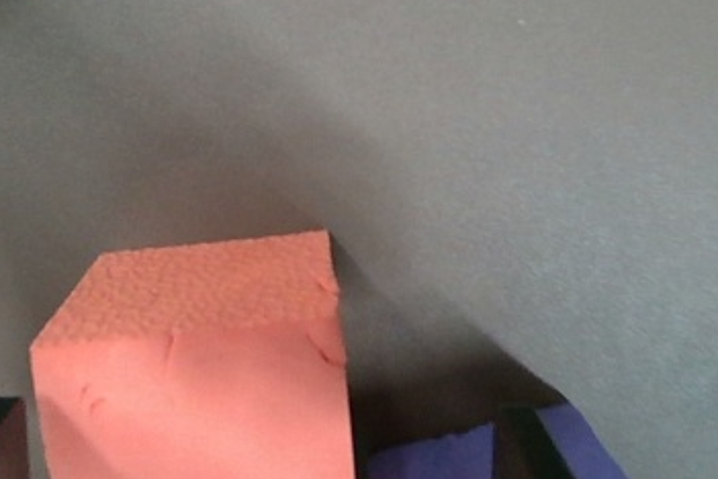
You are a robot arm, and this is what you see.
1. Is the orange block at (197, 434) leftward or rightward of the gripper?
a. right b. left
b
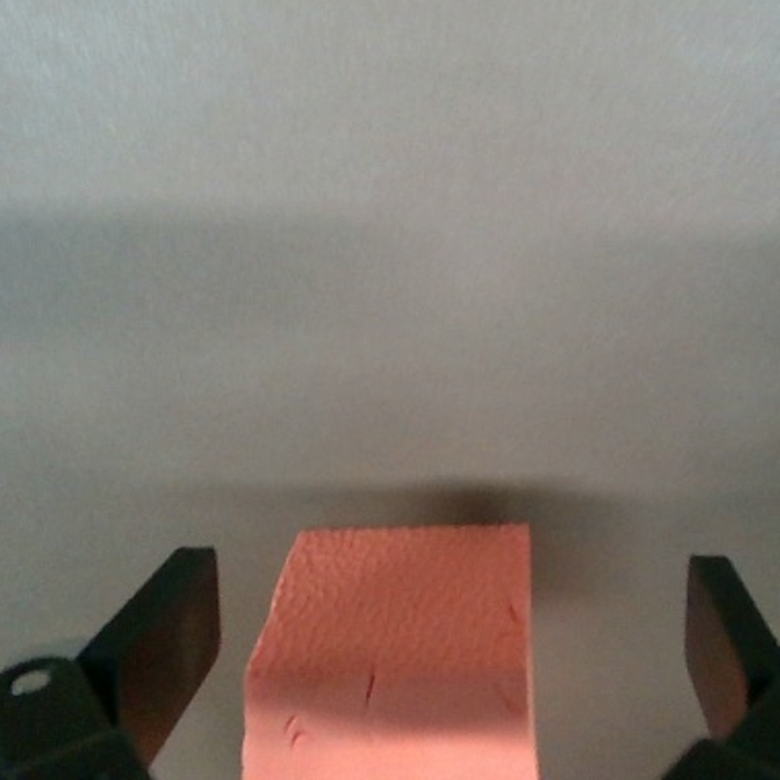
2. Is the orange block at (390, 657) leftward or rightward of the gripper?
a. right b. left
b
